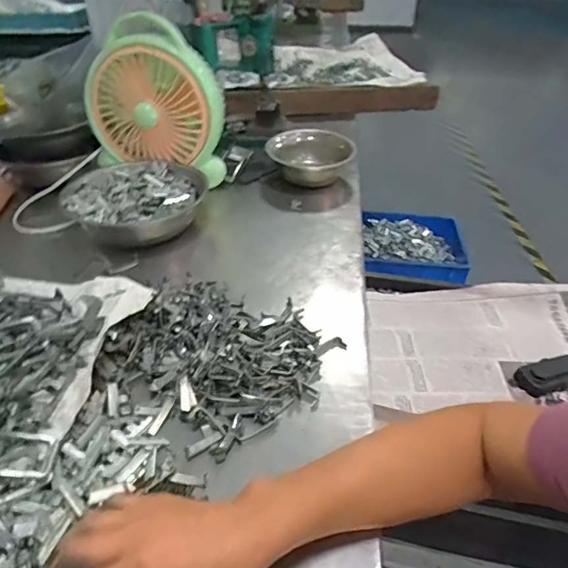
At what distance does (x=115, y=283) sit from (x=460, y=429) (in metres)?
0.384

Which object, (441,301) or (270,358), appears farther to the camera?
(441,301)

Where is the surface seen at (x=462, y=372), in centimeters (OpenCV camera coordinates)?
(27.4, 13.6, 73.1)

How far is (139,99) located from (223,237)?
0.798 feet

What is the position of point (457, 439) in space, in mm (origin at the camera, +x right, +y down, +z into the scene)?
(129, 115, 353)

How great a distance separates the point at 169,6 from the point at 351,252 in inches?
58.77

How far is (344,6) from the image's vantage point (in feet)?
6.363

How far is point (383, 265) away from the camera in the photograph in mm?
1639

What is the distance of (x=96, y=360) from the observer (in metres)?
0.469

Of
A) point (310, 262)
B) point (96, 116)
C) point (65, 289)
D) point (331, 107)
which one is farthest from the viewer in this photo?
point (331, 107)

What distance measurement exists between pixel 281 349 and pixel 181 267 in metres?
0.259

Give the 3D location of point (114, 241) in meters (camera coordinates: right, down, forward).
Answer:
(-0.227, -0.057, 0.639)

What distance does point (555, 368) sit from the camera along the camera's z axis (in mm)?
718

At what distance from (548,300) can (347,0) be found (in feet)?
5.232

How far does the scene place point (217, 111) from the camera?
28.60 inches

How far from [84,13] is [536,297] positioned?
4.070 ft

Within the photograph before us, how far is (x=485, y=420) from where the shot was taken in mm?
358

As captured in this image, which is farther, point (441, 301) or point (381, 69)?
point (381, 69)

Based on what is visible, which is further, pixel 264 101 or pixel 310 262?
pixel 264 101

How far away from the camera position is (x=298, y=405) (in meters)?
0.441

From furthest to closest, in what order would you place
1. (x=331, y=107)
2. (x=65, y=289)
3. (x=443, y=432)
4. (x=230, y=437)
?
(x=331, y=107)
(x=65, y=289)
(x=230, y=437)
(x=443, y=432)

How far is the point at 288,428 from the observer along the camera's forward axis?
424mm

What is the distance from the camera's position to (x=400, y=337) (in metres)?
0.780
